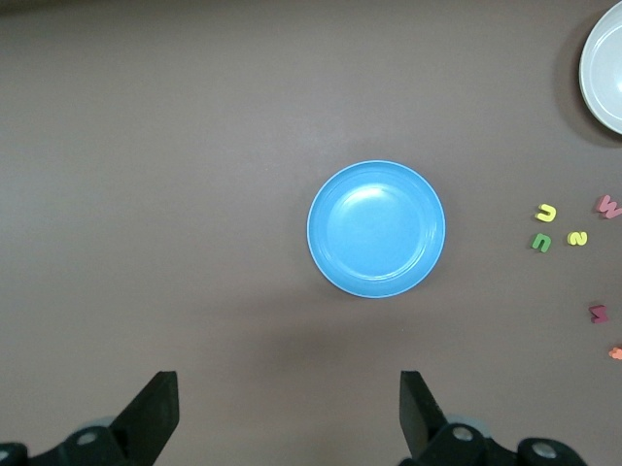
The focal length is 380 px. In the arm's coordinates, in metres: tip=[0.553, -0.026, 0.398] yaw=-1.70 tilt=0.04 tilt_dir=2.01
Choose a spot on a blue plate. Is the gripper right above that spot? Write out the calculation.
Blue plate: at (376, 217)
Spot straight below the gripper: (316, 251)
Offset right in the image ~ 0.089 m
Offset up in the image ~ 0.046 m
Image right, in the arm's axes = (cos(yaw), sin(yaw)) = (cos(-1.70), sin(-1.70)) = (-0.129, -0.992)
Image up, in the arm's axes = (-sin(yaw), cos(yaw)) = (0.992, -0.129)
Move = offset right * image right + offset up * image up = 0.089 * (-0.129, -0.992) + 0.046 * (0.992, -0.129) = (0.034, -0.094) m
Target = tip + move = (0.553, -0.026) + (0.034, -0.094) = (0.587, -0.120) m
Length of the move = sqrt(0.034**2 + (-0.094)**2) = 0.100 m
Lined up (within 0.02 m)? 0.100 >= 0.02, so no
